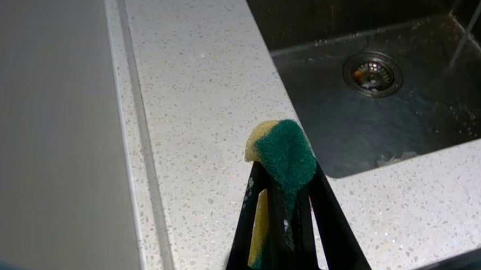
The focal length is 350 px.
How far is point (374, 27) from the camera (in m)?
0.741
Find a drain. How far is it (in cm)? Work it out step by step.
Pixel: (372, 73)
Edge pixels: (343, 74), (402, 74)
Apparent size = 402 − 343 = 59 px
Physical size ≈ 12.0 cm
Distance = focal length × physical size ÷ apparent size = 350 × 12.0 ÷ 59 = 71.2 cm
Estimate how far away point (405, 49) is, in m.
0.735
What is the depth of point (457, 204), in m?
0.332
